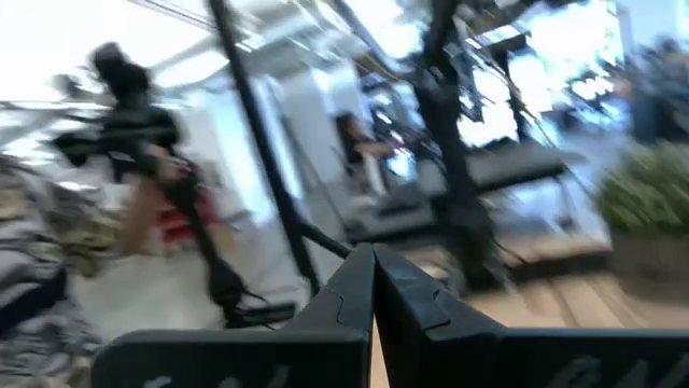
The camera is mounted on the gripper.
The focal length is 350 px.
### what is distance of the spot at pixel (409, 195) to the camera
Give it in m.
1.30

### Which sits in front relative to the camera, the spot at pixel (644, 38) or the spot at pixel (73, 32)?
spot at pixel (73, 32)

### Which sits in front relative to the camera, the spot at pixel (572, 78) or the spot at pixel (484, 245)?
spot at pixel (484, 245)

